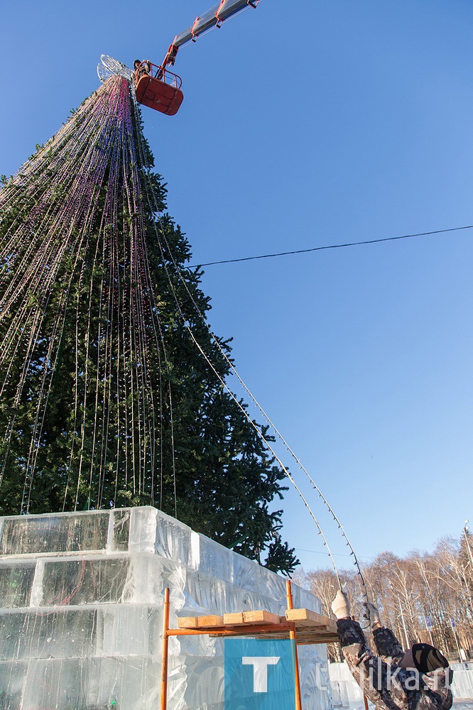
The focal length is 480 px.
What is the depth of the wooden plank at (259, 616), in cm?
391.2
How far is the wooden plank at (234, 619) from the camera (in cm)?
401.2
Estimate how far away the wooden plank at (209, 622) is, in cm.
417.4
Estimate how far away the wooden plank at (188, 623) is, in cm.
426.6
